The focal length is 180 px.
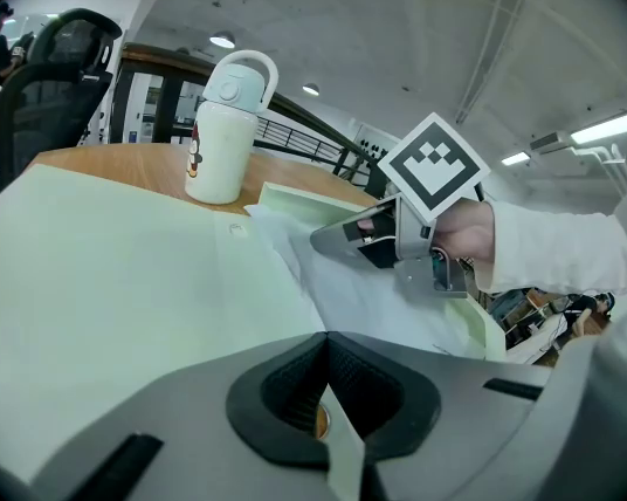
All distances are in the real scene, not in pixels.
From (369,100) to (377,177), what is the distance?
12.740ft

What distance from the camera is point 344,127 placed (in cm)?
473.1

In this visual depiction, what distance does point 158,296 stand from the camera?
104mm

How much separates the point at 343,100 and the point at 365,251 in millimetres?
5857

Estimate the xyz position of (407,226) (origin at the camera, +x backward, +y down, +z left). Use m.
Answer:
(-0.134, -0.020, -0.077)

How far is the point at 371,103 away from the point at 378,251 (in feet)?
18.660

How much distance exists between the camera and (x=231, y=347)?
106 mm

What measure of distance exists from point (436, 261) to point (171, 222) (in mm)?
271

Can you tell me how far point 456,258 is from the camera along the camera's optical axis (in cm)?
14.5

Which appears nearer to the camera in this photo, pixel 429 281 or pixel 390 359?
pixel 390 359

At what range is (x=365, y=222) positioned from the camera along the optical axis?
173 mm

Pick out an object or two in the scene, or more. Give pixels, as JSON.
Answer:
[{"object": "white sleeve", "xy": [564, 262]}]

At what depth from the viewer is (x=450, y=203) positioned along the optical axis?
0.351ft

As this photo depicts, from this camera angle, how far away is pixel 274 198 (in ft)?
0.766

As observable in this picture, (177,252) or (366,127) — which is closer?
(177,252)

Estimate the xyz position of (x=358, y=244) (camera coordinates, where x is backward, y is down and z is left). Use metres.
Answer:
(-0.182, -0.007, -0.047)

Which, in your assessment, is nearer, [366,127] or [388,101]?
[388,101]

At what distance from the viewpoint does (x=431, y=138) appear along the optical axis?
0.348 feet
